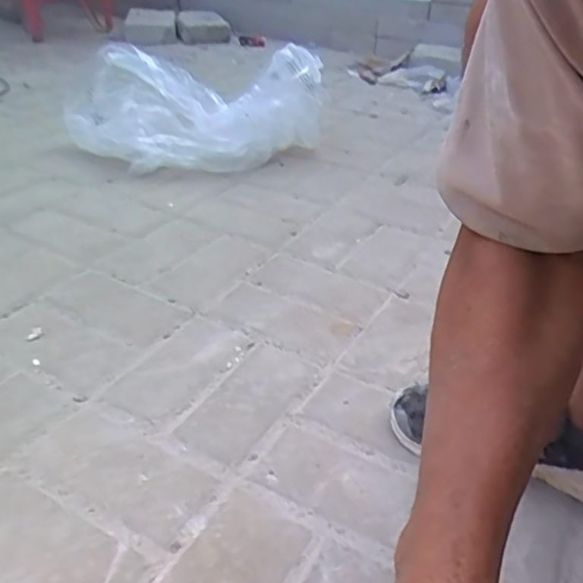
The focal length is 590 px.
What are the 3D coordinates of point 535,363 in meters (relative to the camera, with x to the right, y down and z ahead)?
(0.144, 0.042, 0.350)

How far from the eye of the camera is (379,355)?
30.90 inches

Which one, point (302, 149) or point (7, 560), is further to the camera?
point (302, 149)

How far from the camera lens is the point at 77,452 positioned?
0.622m

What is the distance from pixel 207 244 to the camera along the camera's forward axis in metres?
1.014

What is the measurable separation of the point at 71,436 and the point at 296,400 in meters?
0.256

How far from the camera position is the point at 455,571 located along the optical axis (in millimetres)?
305

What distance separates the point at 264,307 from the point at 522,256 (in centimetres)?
53.9

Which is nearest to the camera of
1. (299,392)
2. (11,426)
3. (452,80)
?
(11,426)

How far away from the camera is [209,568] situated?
1.739 feet

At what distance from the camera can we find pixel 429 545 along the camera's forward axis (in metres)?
0.315

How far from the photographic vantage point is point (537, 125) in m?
0.293

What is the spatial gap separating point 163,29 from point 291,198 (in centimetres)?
175.0

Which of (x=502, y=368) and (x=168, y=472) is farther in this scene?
(x=168, y=472)

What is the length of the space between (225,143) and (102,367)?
68.1 centimetres

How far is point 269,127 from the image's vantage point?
4.316 feet

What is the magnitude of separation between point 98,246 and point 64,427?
16.38 inches

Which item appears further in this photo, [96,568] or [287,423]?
[287,423]

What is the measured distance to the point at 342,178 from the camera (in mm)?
1305

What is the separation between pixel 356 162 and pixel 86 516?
3.411 ft

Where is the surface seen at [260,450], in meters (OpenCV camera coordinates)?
(-0.034, 0.174, 0.648)

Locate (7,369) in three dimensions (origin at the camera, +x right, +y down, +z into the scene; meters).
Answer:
(-0.350, 0.096, 0.732)

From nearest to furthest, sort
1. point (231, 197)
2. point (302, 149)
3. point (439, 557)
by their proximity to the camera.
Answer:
point (439, 557) → point (231, 197) → point (302, 149)
